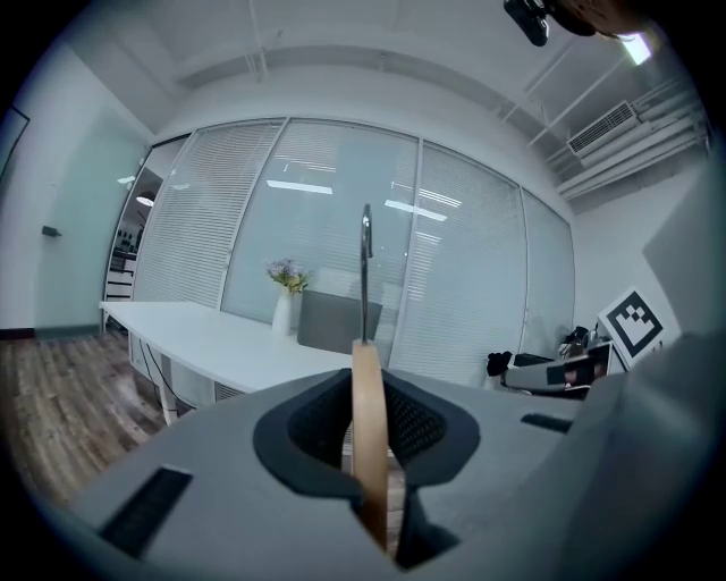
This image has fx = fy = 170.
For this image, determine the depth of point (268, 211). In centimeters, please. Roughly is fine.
96cm
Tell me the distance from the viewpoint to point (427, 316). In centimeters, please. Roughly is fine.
102cm
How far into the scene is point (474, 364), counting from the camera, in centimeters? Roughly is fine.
104cm
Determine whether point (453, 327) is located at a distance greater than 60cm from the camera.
yes
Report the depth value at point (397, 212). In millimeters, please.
1052mm
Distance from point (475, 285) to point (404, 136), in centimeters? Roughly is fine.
131cm
